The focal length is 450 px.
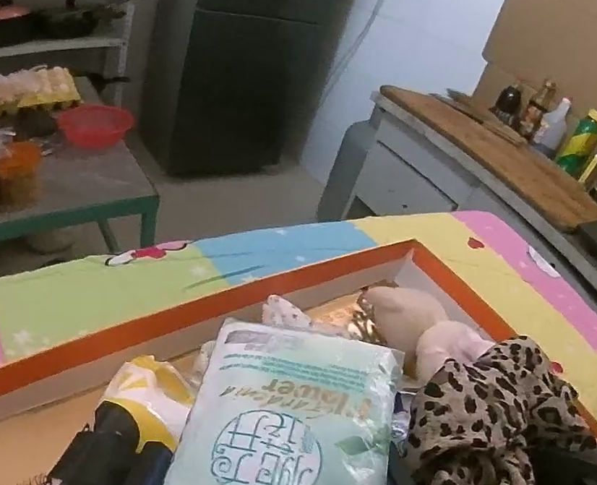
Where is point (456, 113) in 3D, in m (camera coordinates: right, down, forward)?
(0.429, -0.368, 1.144)

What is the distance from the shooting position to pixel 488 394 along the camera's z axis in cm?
12.7

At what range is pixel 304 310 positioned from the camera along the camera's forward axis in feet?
0.812

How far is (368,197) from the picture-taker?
49.04 inches

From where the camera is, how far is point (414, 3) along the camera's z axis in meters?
1.611

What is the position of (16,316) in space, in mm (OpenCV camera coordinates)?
(-144, 31, 194)

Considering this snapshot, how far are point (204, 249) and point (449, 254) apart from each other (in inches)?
8.13

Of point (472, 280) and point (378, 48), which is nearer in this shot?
point (472, 280)

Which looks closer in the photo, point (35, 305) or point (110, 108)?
point (35, 305)

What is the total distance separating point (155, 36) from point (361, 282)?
1.955 m

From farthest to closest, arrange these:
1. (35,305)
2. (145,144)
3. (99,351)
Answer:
(145,144)
(35,305)
(99,351)

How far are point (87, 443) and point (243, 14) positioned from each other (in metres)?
1.795

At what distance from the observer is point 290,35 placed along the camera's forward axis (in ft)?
5.913

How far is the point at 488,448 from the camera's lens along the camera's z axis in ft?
0.363

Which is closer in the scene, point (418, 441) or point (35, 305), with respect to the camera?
point (418, 441)

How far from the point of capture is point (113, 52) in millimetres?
1657

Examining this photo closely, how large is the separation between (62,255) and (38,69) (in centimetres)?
61.3

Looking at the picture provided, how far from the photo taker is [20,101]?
3.210 ft

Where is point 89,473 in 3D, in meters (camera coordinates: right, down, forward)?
(-0.065, 0.069, 0.113)

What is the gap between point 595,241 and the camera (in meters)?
0.721

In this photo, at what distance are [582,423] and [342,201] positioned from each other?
4.667ft

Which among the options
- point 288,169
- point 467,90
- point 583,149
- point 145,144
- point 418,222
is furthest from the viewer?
point 288,169

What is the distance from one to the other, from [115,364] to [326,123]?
2090mm
